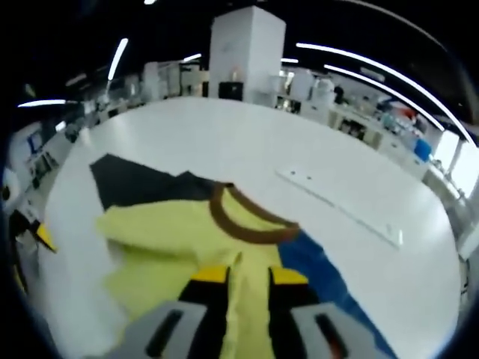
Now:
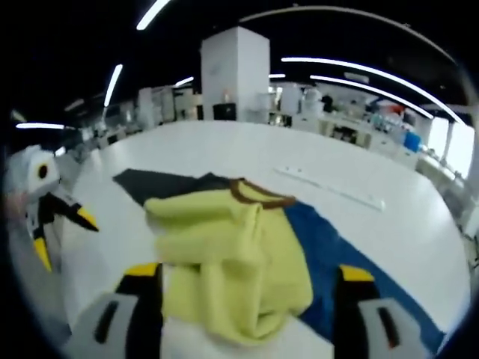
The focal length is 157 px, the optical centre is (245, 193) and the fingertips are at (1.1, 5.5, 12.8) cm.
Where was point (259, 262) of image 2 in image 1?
[230, 336]
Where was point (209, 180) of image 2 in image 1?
[187, 183]
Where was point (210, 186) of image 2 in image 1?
[186, 194]
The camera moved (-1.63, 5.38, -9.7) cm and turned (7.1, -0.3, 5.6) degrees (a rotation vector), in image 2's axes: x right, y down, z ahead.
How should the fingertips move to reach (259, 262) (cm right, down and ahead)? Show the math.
In image 1: (230, 336)
Lens distortion: too large to triangulate
Depth by eye: about 17.6 cm
Right of the camera: about 1.6 cm
Down from the camera: about 8.3 cm
From the fingertips = (right, down, depth) - fingertips = (1.6, 8.3, 17.6) - (1.1, 5.5, 12.8) = (0.5, 2.8, 4.8) cm
Is that point where the fingertips would close? no
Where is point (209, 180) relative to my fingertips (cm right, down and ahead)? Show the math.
In image 1: (187, 183)
Lens distortion: small
Without the rotation = (187, 183) rotated by (-7.1, 0.3, -5.6) degrees = (188, 208)
Parallax in y = 208 - 180 = 28 px
Pixels from centre = 208 - 193 = 15 px
Depth = (focal length * move down - pixels from centre * move ahead) / parallax = (157 * 5.38 - 15 * (-9.7)) / 28 = (844.66 - (-145.5)) / 28 = 990.16 / 28 = 35.4 cm
Right of the camera: about -8.3 cm
Down from the camera: about -3.0 cm
From the fingertips = (right, down, depth) - fingertips = (-8.3, -3.0, 35.4) - (1.1, 5.5, 12.8) = (-9.4, -8.5, 22.6) cm
Is that point where the fingertips would close? no
